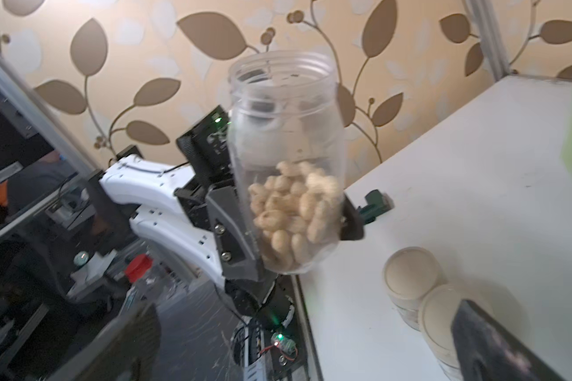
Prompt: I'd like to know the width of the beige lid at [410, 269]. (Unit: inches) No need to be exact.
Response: 3

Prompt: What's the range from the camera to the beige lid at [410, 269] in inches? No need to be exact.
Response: 16

